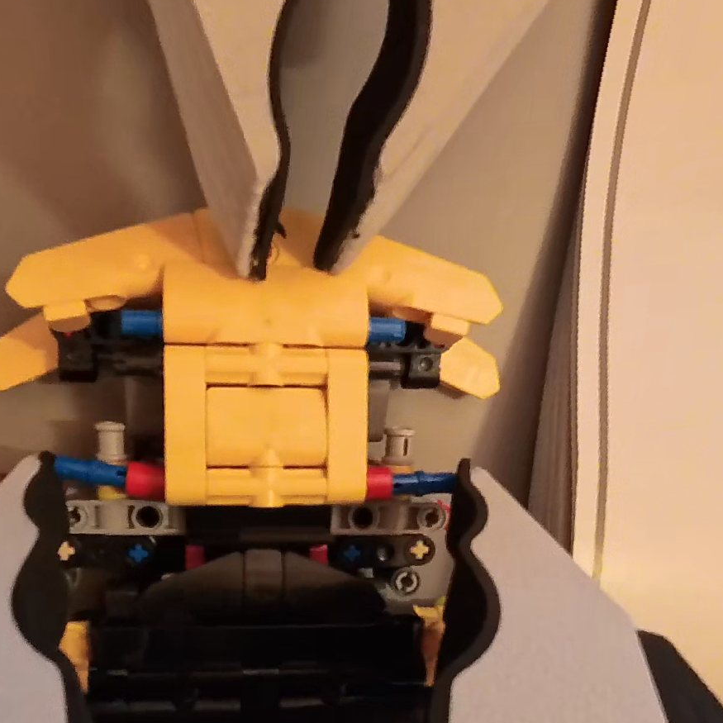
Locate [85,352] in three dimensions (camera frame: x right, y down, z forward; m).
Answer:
(-0.058, -0.002, 0.138)

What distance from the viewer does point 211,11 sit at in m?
0.100

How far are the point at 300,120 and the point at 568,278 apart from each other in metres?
0.076

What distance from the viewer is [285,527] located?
0.136 meters

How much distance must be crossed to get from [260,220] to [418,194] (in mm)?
68

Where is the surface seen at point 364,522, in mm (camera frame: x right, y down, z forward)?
(1, 36, 146)

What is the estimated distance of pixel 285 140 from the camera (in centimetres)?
11.2

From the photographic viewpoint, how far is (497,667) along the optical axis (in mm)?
79

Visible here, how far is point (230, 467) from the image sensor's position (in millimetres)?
130

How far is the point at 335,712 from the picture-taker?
4.85 inches

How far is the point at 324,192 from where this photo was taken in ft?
0.576

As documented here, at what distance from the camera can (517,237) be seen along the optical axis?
0.187m

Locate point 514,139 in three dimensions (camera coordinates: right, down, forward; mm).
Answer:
(35, -50, 187)

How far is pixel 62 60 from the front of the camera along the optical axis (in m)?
0.162
